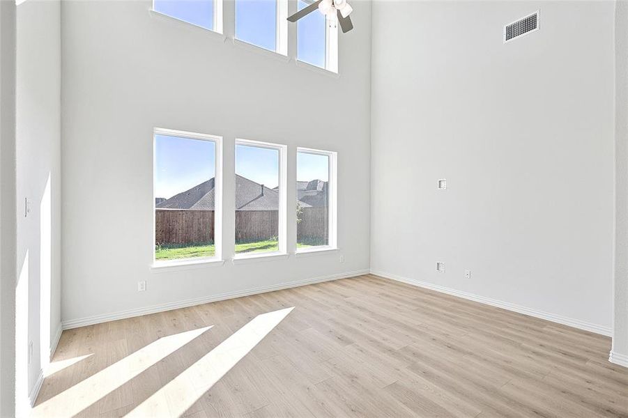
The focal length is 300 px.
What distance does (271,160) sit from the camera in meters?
4.56

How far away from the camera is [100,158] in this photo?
3229 millimetres

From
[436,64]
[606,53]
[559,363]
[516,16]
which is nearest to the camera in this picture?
[559,363]

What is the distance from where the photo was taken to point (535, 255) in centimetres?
352

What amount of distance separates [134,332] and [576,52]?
5438 millimetres

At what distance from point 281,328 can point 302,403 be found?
1211 millimetres

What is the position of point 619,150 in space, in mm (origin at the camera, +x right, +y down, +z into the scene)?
(2550, -486, 2512)

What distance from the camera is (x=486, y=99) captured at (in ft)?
13.0

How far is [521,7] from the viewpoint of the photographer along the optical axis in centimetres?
366

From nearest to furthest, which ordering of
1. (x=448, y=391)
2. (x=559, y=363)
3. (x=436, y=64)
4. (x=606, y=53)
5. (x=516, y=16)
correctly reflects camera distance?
(x=448, y=391), (x=559, y=363), (x=606, y=53), (x=516, y=16), (x=436, y=64)

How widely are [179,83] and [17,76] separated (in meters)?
2.13

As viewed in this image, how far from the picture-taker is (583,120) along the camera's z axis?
3.16 metres

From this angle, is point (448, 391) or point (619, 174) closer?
point (448, 391)

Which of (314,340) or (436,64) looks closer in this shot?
(314,340)

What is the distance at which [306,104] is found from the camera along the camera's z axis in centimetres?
474

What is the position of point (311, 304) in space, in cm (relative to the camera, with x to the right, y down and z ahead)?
(-3, 123, 386)

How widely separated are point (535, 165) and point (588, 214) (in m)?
0.74

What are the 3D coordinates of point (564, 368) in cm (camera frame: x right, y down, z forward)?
(198, 125, 237)

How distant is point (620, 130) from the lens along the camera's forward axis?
2.51 metres

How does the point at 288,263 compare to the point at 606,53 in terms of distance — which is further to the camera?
the point at 288,263

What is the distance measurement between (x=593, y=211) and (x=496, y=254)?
3.56ft

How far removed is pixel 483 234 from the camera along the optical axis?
3.99 m

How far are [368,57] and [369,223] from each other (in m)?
3.06
